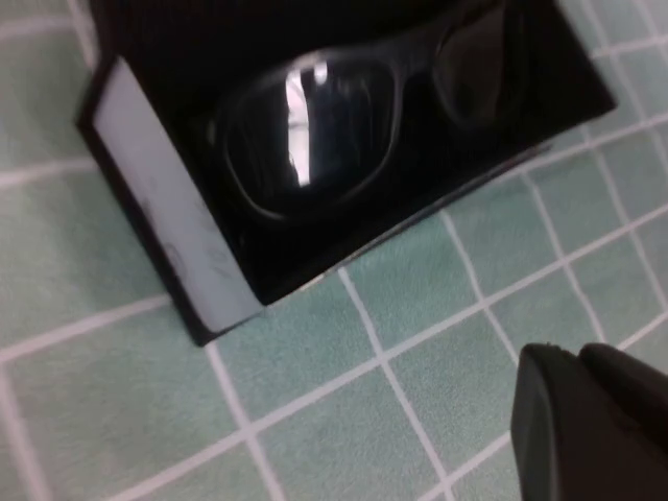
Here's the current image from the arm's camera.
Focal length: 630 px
### how far away is the spot at column 630, row 221 from the camera in this shot
1) 532 millimetres 2) 140 millimetres 3) 273 millimetres
3)

### the spot at column 461, row 450 or the spot at column 621, row 315 nearer to camera
1) the spot at column 461, row 450 2) the spot at column 621, row 315
1)

### Please report the distance between the lens and the spot at column 414, row 458.
1) 399 millimetres 2) 186 millimetres
2)

